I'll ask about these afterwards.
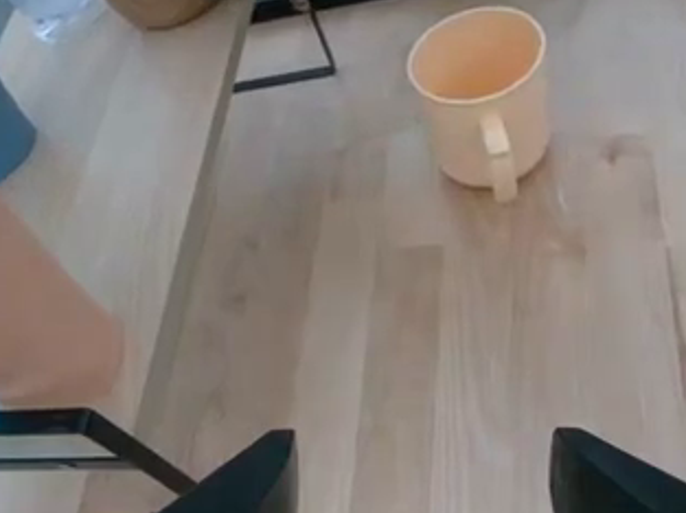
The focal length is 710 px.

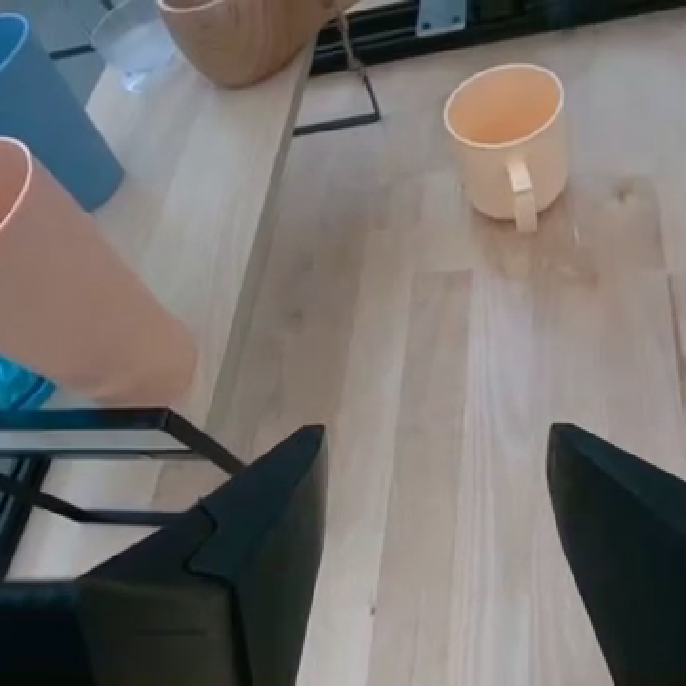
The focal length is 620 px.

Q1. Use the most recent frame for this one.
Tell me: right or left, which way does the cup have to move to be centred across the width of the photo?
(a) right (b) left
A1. b

